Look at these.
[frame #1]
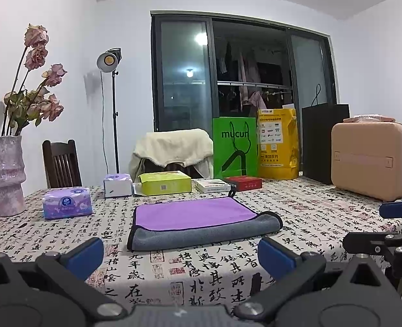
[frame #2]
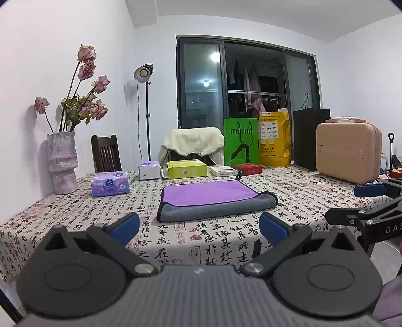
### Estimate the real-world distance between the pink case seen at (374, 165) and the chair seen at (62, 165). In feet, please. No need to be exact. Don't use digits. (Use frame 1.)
Five feet.

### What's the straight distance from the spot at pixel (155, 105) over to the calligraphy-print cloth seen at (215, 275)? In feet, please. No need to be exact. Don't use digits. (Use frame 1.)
Seven feet.

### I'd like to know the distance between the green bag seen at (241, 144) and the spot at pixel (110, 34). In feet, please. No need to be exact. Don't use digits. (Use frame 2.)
Five feet.

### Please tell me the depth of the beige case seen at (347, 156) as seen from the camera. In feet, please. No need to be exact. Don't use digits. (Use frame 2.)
Two feet.

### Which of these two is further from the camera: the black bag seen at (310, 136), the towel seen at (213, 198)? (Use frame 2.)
The black bag.

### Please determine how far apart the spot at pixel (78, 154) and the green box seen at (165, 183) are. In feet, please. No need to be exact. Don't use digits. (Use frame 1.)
Four feet.

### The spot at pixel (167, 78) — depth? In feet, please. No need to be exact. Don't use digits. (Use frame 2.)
Seven feet.

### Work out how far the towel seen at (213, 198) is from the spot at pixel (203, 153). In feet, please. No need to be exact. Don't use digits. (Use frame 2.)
Four feet.

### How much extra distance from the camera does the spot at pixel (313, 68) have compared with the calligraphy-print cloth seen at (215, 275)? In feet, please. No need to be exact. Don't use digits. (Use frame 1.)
Eight feet.

